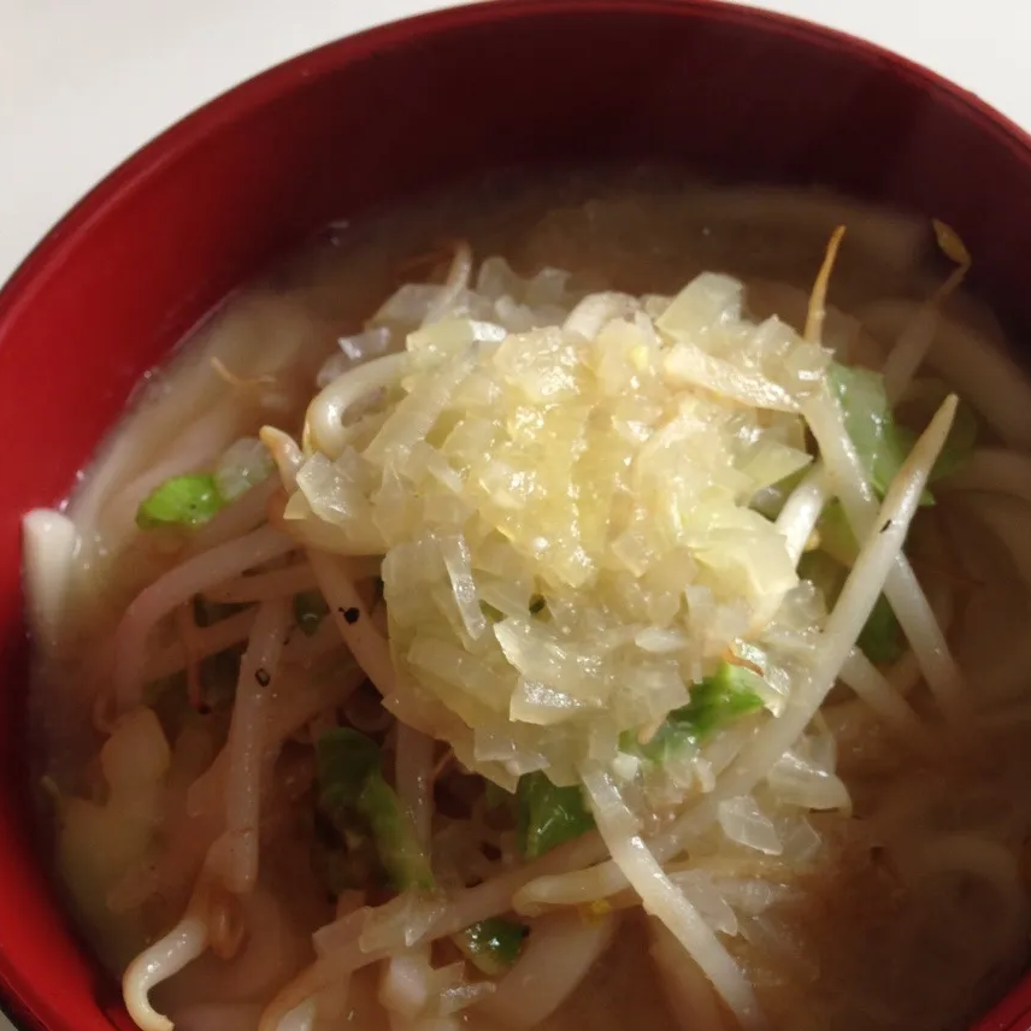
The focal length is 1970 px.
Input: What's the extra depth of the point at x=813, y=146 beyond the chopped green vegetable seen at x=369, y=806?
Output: roughly 3.8cm
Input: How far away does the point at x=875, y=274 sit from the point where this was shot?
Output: roughly 23.7cm
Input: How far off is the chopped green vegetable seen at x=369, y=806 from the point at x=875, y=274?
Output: roughly 9.1cm
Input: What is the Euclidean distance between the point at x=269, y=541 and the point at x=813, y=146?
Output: roughly 8.3cm
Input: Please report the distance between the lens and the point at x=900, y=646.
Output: roughly 21.1cm
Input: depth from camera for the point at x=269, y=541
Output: roughly 20.9cm
